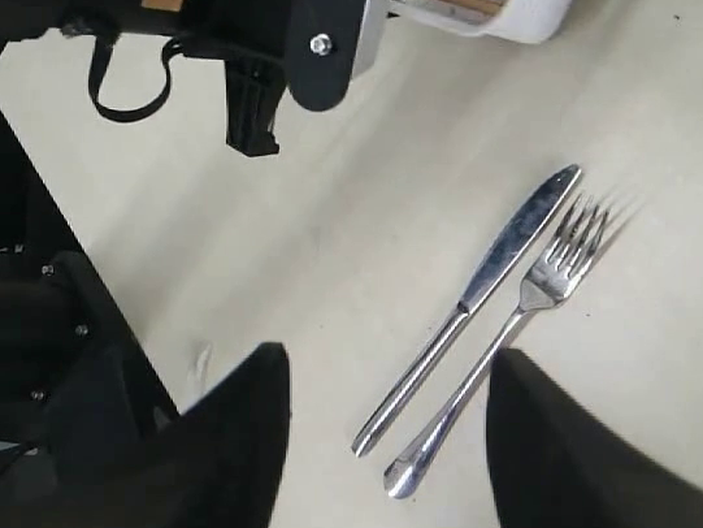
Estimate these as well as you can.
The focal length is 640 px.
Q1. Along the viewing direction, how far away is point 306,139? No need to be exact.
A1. about 45 cm

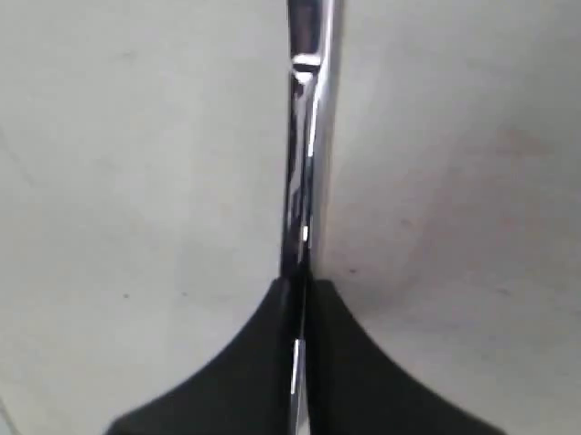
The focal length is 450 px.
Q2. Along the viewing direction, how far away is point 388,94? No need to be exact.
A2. about 10 cm

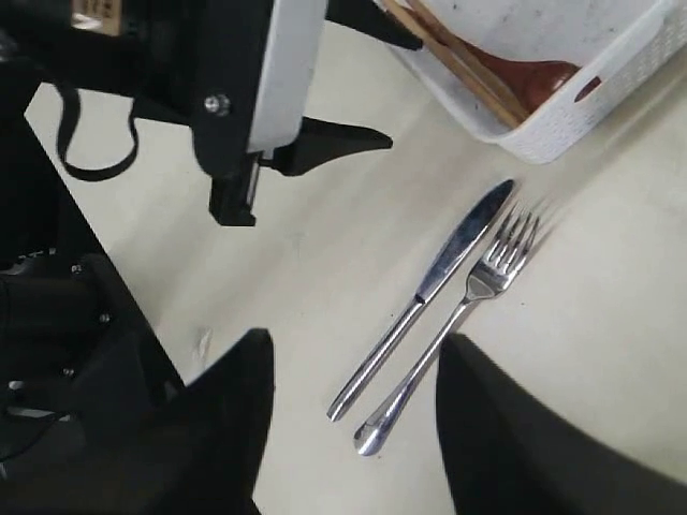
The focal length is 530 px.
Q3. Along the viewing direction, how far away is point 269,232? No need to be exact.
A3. about 45 cm

